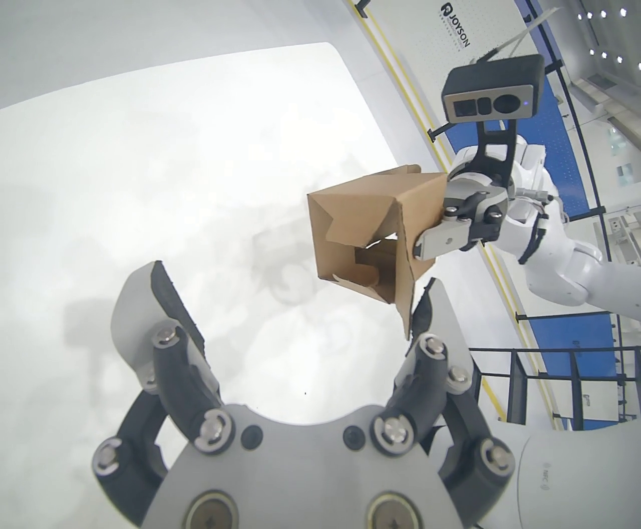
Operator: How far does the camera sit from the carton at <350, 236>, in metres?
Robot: Roughly 0.17 m.
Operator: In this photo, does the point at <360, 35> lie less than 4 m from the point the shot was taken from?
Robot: yes
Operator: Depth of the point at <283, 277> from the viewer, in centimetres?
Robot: Estimated at 31 cm.
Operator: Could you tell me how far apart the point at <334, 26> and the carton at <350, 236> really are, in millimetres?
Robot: Roughly 2549 mm in a straight line.
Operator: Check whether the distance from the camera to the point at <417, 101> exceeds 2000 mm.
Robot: yes
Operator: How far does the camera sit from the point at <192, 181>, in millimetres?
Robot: That's 258 mm.
